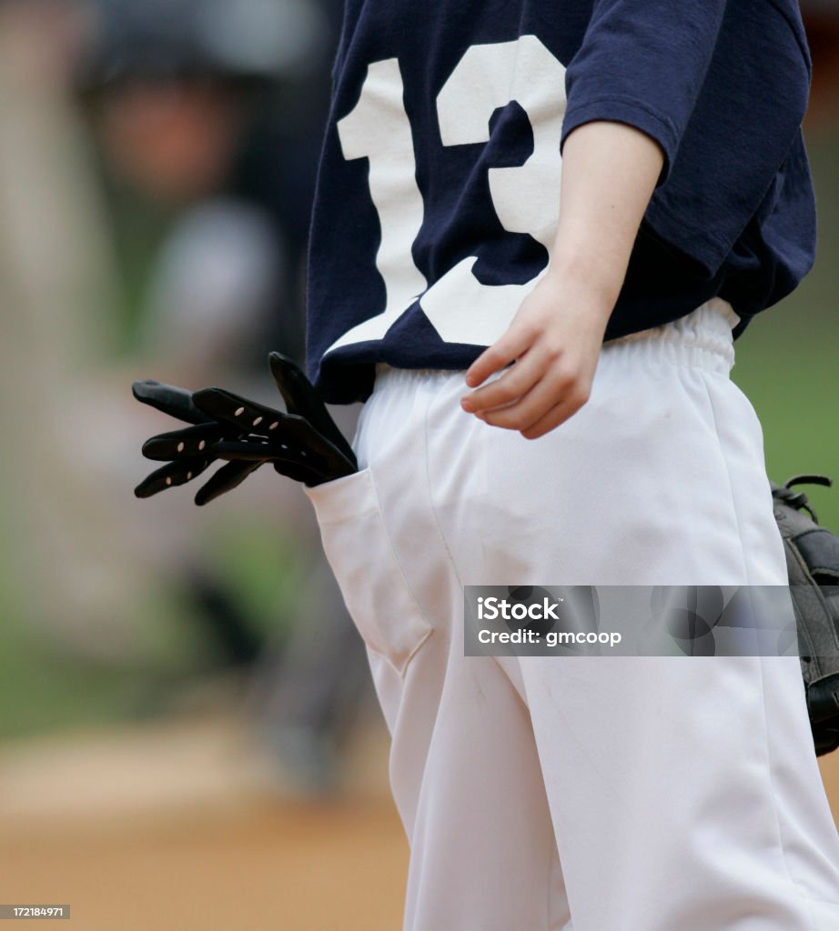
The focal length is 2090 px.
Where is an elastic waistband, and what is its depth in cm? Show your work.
Location: (644, 345)
Edge pixels: (376, 378), (731, 334)
Apparent span = √((731 − 376)² + (378 − 334)²) = 358 px
Real span ≈ 22.7 cm
Distance from the camera = focal length × real span / apparent span = 2090 × 22.7 / 358 = 132.5 cm
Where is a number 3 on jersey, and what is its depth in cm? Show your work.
Location: (506, 186)
Edge pixels: (428, 317), (495, 44)
Apparent span = √((495 − 428)² + (317 − 44)²) = 281 px
Real span ≈ 18.3 cm
Distance from the camera = focal length × real span / apparent span = 2090 × 18.3 / 281 = 136.1 cm
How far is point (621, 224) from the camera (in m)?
1.187
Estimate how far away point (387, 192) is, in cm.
143.5
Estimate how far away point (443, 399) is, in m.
1.334
